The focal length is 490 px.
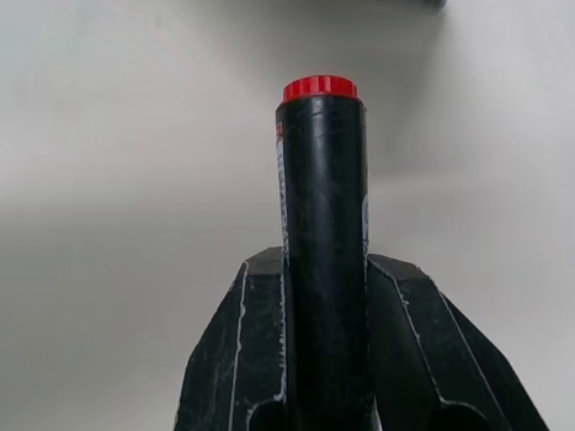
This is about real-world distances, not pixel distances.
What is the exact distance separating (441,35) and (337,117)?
16.5 centimetres

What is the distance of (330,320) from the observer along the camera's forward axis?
8.5 centimetres

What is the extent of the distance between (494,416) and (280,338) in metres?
0.028

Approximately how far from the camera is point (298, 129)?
0.309 ft

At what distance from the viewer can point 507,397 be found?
2.42 inches

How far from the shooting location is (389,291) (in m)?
0.082

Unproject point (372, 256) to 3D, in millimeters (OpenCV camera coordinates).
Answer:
(17, 8, 97)

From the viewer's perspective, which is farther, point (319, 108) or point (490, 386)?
point (319, 108)

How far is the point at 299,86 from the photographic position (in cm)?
9.6

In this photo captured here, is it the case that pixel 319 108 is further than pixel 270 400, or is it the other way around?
pixel 319 108

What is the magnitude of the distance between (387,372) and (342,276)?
1.8cm

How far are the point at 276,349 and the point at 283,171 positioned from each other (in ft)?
0.138

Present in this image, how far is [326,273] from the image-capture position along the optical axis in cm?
8.8

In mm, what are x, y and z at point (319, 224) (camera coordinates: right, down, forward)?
(6, 2, 90)

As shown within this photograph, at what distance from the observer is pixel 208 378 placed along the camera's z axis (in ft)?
0.206

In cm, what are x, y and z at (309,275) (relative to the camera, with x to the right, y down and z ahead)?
(0.4, 1.1, 8.8)

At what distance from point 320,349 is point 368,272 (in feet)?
0.059

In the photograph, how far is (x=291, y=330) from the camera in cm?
7.3

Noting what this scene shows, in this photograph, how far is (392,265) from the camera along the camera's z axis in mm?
91
